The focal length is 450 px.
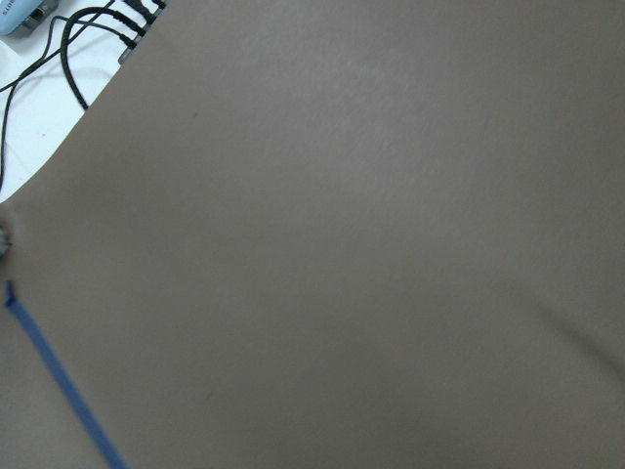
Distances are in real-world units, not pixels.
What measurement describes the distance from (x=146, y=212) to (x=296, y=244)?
0.358ft

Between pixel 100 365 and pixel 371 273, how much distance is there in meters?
0.19

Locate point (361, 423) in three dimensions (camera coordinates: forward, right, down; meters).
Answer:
(0.233, 0.025, 0.098)

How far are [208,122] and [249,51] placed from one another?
0.175ft

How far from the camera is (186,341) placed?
0.896 ft

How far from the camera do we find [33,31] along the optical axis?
0.52 m

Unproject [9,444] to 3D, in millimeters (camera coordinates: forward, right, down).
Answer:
(303, -206, 143)

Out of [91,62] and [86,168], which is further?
[91,62]

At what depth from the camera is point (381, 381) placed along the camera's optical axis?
0.765 ft

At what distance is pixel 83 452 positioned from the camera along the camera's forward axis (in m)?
0.28

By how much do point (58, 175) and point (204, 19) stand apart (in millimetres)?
154

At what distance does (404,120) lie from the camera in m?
0.25

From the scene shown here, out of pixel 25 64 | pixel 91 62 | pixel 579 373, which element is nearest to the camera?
pixel 579 373

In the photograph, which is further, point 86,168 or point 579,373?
point 86,168

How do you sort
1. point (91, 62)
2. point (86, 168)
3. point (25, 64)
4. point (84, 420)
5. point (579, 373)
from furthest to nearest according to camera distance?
point (25, 64) > point (91, 62) > point (86, 168) > point (84, 420) > point (579, 373)

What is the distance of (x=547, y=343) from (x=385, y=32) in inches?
7.50

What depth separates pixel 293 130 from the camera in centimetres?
27.5

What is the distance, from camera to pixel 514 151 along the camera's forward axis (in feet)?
0.76

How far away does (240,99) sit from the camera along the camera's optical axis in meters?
0.29

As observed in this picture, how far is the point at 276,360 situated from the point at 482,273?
0.394 ft

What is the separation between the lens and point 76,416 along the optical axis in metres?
0.29

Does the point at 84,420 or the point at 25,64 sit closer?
the point at 84,420

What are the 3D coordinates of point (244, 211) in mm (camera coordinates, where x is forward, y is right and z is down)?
(276, -42, -13)
